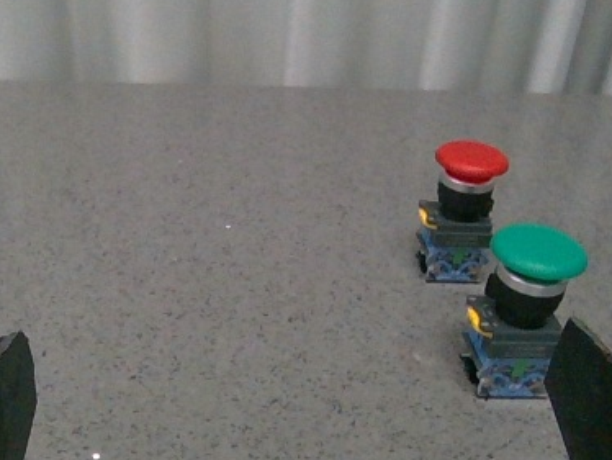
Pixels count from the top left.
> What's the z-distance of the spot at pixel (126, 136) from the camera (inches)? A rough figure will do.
Approx. 21 inches
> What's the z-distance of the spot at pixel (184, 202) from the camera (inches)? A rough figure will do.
Approx. 18 inches
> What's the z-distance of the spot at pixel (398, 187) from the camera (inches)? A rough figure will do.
Approx. 19 inches
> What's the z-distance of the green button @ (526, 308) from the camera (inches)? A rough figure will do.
Approx. 11 inches
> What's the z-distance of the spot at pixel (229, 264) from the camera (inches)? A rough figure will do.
Approx. 15 inches
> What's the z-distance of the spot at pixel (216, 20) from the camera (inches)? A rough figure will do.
Approx. 26 inches
